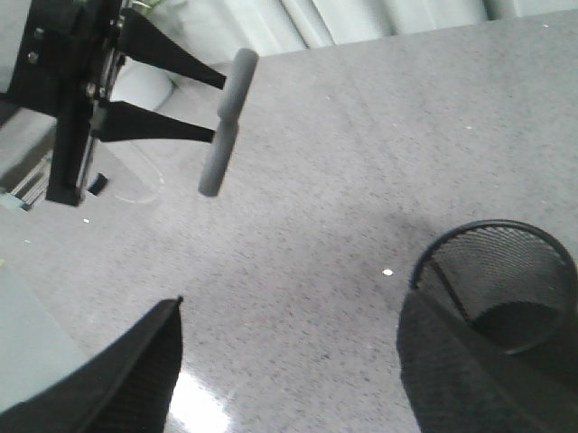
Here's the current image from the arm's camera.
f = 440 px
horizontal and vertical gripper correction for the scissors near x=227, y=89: Left 1 inch, up 2 inches
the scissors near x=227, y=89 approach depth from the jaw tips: 6 inches
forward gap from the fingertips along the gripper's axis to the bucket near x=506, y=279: 7 inches
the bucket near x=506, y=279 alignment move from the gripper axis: Right 6 inches, down 3 inches
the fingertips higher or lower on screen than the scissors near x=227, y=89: Lower
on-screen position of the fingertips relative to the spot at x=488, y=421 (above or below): Above
